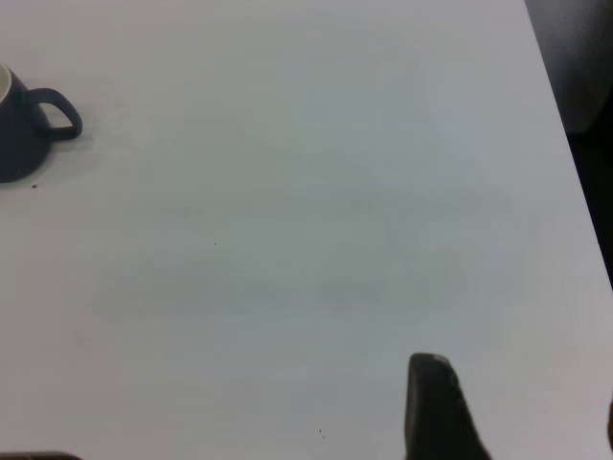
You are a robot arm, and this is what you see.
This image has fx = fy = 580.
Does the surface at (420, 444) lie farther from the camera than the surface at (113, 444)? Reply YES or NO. NO
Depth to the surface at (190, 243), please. 53.1 cm
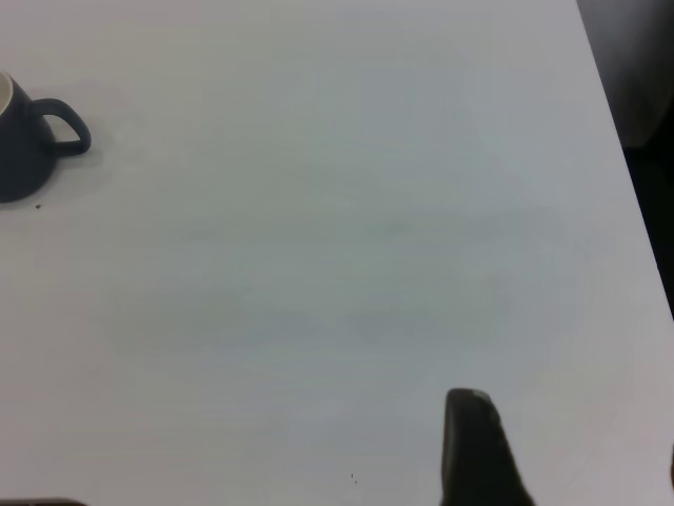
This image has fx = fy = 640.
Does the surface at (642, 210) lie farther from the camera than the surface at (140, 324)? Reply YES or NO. YES
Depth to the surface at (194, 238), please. 54.6 cm
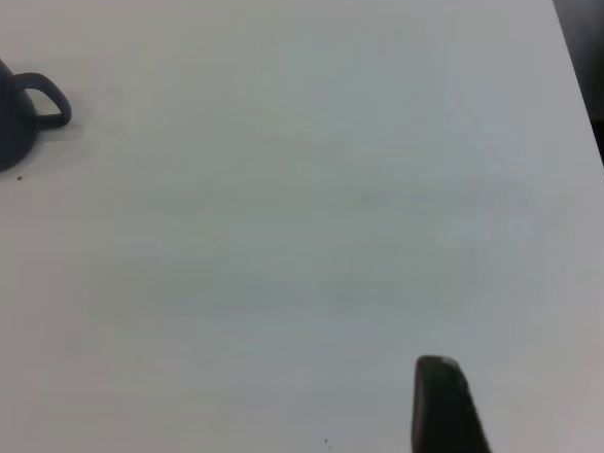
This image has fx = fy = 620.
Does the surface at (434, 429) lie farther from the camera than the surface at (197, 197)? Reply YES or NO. NO
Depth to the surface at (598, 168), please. 55.7 cm
